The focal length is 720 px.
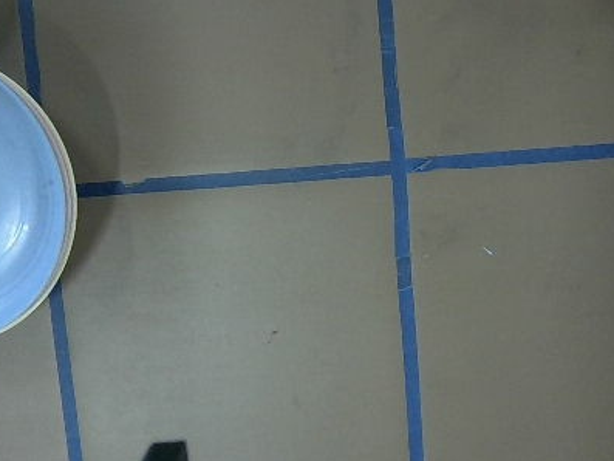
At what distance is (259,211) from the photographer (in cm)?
50.2

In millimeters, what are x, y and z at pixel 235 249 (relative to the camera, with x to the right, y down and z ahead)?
(-49, 13, 508)

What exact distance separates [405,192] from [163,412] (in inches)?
9.27

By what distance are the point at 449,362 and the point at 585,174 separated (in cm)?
16.0

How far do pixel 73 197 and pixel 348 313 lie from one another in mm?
201

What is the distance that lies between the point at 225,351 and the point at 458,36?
27.2cm

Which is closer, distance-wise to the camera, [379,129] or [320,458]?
[379,129]

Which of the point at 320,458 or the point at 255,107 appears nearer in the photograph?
the point at 255,107

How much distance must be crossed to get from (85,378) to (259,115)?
8.97 inches

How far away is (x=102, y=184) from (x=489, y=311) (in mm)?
283

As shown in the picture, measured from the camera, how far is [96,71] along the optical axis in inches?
19.68

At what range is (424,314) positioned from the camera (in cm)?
49.9

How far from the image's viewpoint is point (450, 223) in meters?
0.49

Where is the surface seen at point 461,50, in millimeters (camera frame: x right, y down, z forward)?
(103, -120, 471)

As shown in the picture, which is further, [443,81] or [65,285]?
[65,285]

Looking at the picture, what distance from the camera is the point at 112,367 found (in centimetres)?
53.1

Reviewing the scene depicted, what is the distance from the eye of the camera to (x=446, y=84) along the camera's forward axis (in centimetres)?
47.5

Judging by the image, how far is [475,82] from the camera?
0.47 metres

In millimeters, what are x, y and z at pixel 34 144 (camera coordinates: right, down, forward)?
(-185, -59, 501)

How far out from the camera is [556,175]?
18.74 inches

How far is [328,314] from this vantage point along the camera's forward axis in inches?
19.97
